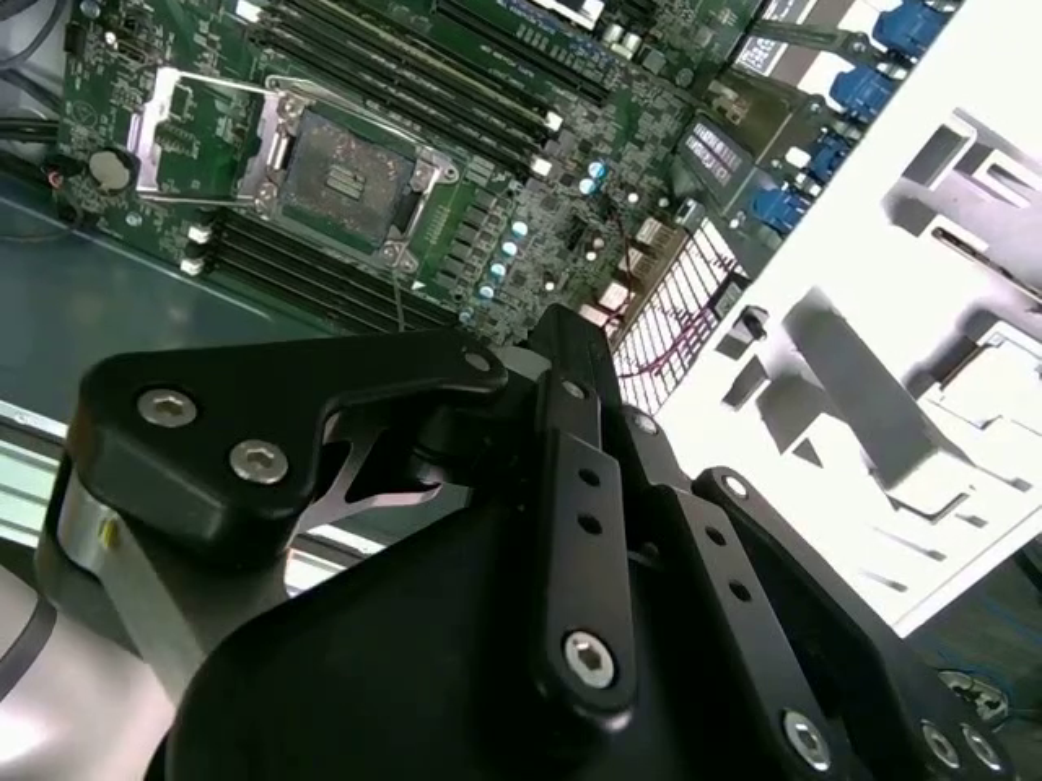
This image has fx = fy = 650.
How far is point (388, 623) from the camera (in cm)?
6.7
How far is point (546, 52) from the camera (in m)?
0.301
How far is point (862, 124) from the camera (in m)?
0.209
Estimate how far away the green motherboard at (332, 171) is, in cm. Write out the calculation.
Real size ≈ 31.5 cm
Endpoints: (77, 171), (673, 171)
Size in the image = 673 − 77 = 596 px
Depth = focal length × real size / size in the image = 650 × 31.5 / 596 = 34.4 cm
